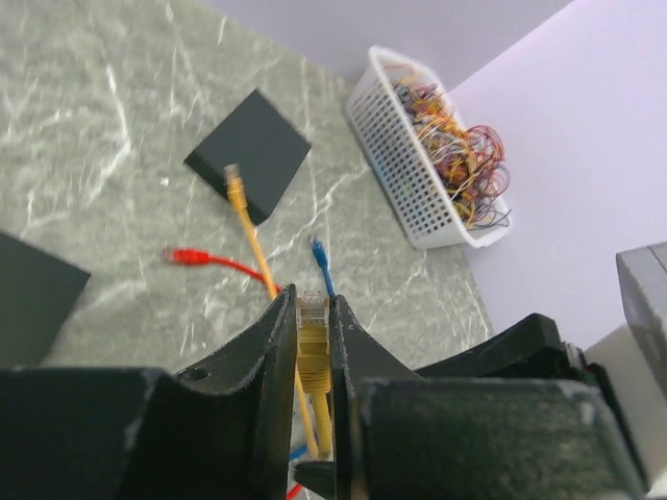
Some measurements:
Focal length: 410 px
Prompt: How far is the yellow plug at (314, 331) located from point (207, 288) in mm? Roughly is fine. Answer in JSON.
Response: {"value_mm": 250}

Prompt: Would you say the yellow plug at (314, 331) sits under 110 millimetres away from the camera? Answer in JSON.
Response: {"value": false}

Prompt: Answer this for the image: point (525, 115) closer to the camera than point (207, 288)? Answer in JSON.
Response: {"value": false}

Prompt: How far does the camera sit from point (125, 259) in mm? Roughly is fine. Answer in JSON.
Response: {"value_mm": 326}

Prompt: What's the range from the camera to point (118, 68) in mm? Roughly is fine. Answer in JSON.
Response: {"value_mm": 398}

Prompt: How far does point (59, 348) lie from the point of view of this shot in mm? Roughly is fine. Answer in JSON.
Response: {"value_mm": 270}

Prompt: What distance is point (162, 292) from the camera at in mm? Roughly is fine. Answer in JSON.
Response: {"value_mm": 336}

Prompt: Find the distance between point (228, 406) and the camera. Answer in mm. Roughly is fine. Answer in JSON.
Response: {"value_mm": 50}

